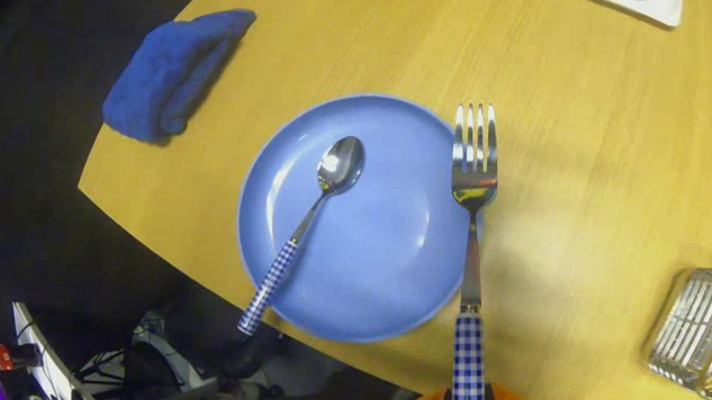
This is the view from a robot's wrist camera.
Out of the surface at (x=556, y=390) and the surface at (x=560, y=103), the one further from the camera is the surface at (x=560, y=103).
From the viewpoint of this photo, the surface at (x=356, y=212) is 0.304 m away.
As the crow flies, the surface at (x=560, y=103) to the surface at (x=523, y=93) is 0.034 m.
